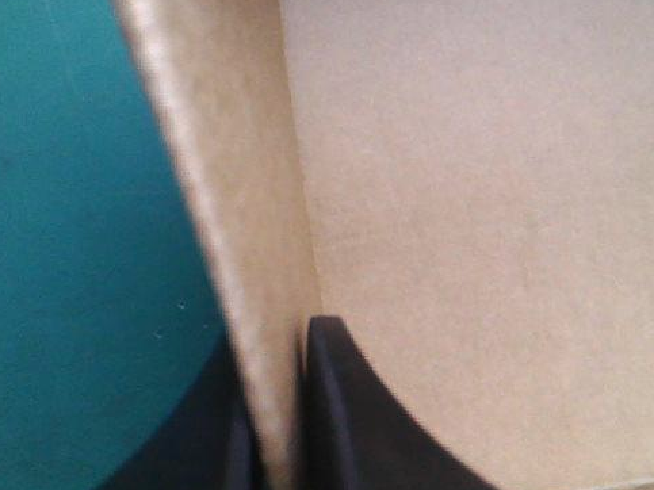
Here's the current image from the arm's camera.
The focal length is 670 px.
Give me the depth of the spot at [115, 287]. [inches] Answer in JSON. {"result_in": 8.9}
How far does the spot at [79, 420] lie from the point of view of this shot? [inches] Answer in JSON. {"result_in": 9.3}
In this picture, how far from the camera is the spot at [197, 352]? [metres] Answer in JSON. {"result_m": 0.231}
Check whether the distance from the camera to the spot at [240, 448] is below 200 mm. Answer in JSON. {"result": true}
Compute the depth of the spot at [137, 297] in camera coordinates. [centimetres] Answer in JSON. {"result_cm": 22.8}
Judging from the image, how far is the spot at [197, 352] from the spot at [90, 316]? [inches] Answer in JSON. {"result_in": 1.5}
